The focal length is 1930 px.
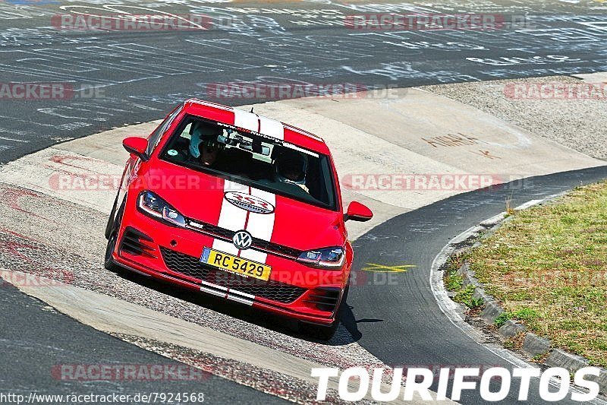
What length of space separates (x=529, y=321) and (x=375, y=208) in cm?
1292

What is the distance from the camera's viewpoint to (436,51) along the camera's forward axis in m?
62.5

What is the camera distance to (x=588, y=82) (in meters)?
59.1

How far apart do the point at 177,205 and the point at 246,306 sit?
101 cm

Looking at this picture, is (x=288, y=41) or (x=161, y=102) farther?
(x=288, y=41)

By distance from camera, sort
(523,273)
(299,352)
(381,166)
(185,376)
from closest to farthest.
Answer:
1. (185,376)
2. (299,352)
3. (523,273)
4. (381,166)

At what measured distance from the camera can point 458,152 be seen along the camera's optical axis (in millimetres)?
42344

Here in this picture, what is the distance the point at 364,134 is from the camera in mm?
40906

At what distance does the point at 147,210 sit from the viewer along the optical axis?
1598 cm

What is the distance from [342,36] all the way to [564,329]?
44434mm

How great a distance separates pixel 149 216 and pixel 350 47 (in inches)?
1741

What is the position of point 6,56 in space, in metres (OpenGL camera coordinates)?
(-6.67, 3.27, -43.44)

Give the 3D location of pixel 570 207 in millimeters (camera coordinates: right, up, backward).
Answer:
(4493, -77, -32594)

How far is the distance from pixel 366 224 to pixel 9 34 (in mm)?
20913

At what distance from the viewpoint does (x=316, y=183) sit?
1802cm

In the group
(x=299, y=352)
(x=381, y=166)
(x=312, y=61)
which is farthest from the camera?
(x=312, y=61)

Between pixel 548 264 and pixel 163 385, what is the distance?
1261 centimetres

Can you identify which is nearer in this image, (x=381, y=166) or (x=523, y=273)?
(x=523, y=273)

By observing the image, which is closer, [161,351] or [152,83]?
[161,351]

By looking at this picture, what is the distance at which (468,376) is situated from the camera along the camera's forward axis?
53.6ft

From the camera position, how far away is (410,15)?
74.6 metres

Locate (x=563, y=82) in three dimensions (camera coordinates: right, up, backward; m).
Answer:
(7.81, 3.60, -58.12)

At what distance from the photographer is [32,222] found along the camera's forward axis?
64.6ft
